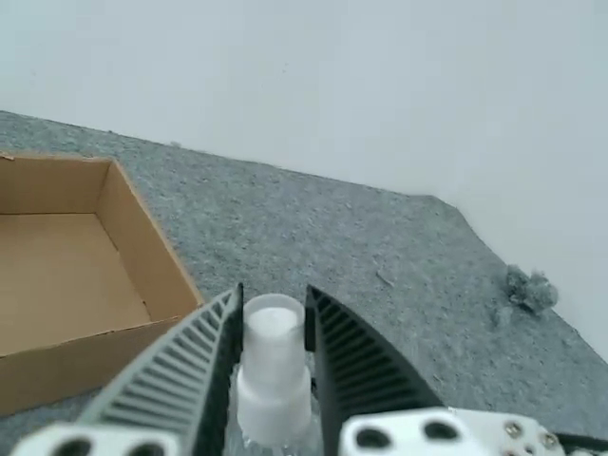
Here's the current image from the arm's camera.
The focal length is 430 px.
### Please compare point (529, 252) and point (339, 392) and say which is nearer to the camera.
point (339, 392)

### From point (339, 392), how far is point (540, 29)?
699 mm

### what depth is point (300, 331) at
125 mm

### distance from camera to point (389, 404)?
84 mm

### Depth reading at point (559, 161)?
631 mm

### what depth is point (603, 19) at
576 mm

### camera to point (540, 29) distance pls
614 mm

